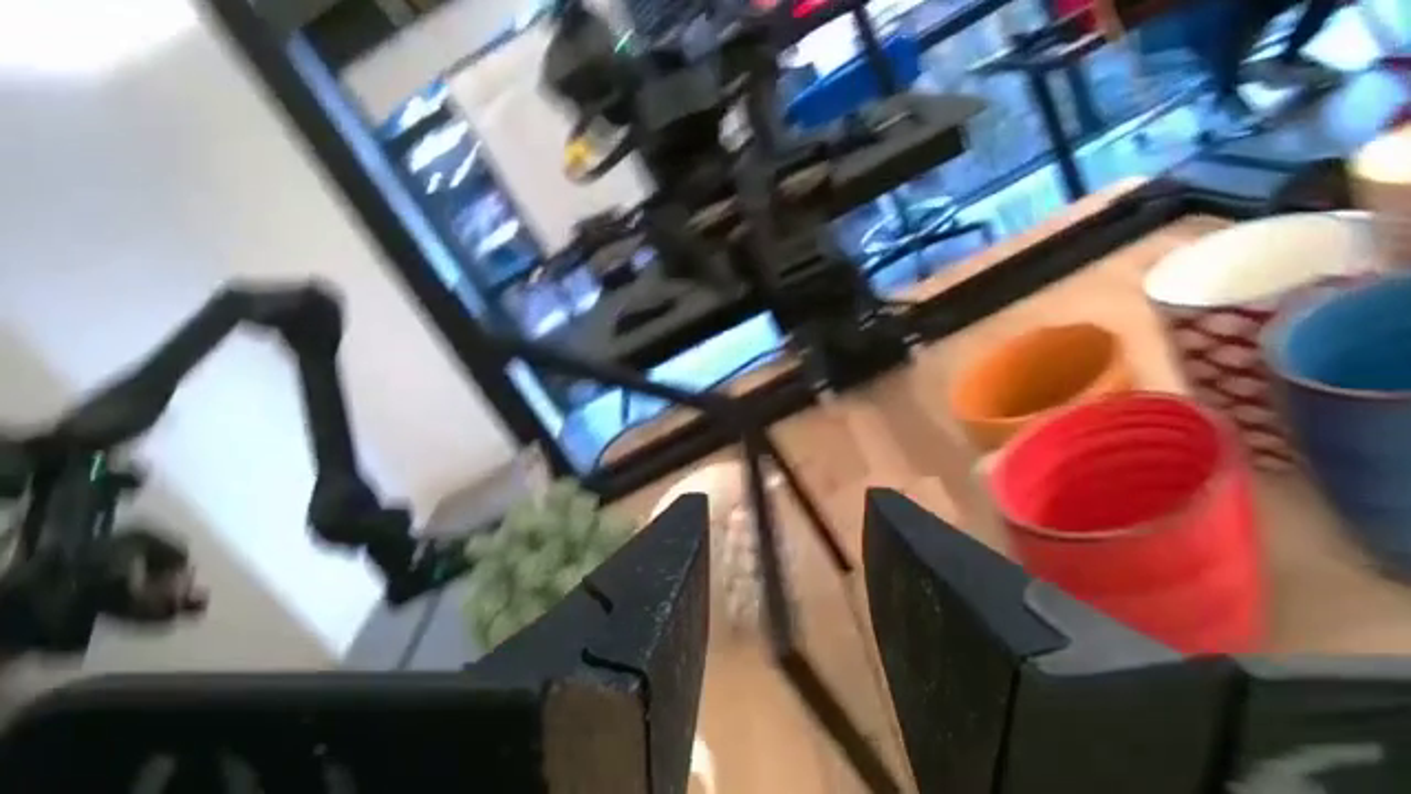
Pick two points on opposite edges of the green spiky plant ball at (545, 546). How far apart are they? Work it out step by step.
Real size ≈ 12.2 cm
Edge pixels: (465, 609), (599, 505)
Size in pixels = √((599 - 465)² + (609 - 505)²) = 170 px
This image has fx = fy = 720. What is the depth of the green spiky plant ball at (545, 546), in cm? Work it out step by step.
Distance = focal length × real size / size in pixels = 720 × 12.2 / 170 = 51.7 cm
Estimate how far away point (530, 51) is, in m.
3.225
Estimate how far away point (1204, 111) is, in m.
3.148
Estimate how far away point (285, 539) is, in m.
2.868
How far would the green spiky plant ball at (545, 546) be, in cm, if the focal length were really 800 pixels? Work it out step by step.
Distance = focal length × real size / size in pixels = 800 × 12.2 / 170 = 57.4 cm
